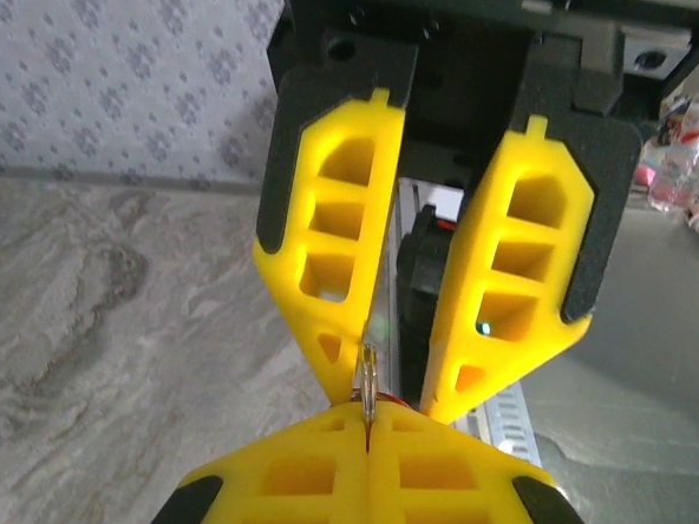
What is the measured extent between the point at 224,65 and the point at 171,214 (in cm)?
22.4

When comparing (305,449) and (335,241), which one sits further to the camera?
(335,241)

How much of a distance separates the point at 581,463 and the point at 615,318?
8.18 inches

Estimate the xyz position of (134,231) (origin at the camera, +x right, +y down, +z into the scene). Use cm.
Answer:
(-28.4, -4.0, 61.3)

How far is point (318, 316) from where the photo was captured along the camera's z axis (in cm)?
9.4

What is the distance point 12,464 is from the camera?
1.217ft

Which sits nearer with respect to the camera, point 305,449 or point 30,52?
point 305,449

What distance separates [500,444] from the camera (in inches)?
15.91

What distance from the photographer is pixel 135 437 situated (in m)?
0.393

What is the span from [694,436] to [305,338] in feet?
1.572

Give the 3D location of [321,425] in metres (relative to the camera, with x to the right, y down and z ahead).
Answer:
(-0.005, 0.028, 0.080)

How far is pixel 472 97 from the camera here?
0.113m

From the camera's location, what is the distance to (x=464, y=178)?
143mm

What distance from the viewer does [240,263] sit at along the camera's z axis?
0.572 metres

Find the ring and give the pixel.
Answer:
(366,380)

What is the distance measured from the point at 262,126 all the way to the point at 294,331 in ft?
2.173

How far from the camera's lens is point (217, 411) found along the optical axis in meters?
0.416

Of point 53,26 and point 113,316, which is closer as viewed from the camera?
point 113,316
